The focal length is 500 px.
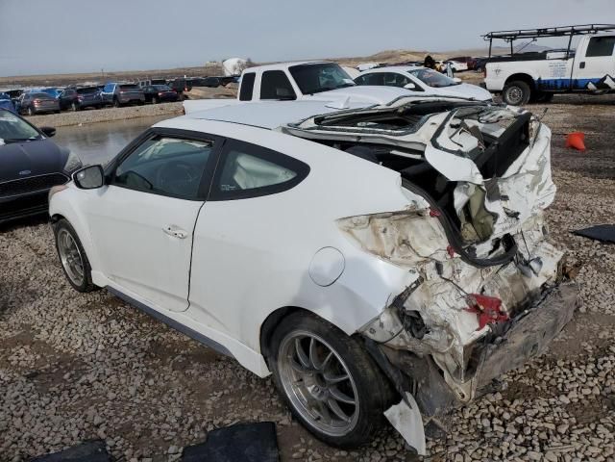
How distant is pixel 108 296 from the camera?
4.50 meters

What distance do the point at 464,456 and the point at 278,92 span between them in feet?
27.5

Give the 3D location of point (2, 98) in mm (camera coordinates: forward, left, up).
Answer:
(25547, 15667, 6785)

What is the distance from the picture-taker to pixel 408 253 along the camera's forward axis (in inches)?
91.9

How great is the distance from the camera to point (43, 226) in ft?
22.3

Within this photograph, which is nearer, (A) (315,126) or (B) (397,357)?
(B) (397,357)

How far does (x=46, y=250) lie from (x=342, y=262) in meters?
4.78

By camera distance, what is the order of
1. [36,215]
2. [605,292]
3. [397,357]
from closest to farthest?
1. [397,357]
2. [605,292]
3. [36,215]

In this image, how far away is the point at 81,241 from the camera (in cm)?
409

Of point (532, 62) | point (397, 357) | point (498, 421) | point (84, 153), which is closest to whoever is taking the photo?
point (397, 357)

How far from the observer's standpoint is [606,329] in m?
3.53

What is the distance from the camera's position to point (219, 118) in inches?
130

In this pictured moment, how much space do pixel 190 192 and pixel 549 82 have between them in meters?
16.8

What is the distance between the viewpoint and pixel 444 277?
7.82ft

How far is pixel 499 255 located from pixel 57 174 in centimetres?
605

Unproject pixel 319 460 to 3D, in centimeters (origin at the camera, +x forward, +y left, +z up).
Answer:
(253, -6, -116)

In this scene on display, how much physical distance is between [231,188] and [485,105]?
185 centimetres

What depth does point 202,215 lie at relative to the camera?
113 inches

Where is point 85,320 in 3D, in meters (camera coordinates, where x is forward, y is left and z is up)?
(4.11, 1.84, -0.73)

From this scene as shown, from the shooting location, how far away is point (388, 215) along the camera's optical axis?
2.35m

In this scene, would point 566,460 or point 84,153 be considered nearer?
point 566,460

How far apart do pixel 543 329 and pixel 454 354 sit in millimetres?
728

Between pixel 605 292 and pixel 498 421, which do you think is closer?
pixel 498 421
